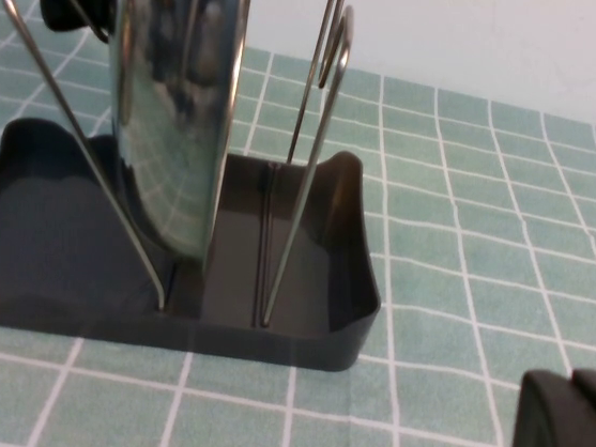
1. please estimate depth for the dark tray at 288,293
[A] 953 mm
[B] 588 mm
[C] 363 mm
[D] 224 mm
[C] 363 mm
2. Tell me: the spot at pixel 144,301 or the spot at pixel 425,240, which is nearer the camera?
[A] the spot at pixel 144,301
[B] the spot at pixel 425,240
[A] the spot at pixel 144,301
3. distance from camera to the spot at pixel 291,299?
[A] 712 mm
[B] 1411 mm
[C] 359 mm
[C] 359 mm
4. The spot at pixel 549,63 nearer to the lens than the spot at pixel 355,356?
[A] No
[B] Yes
[A] No
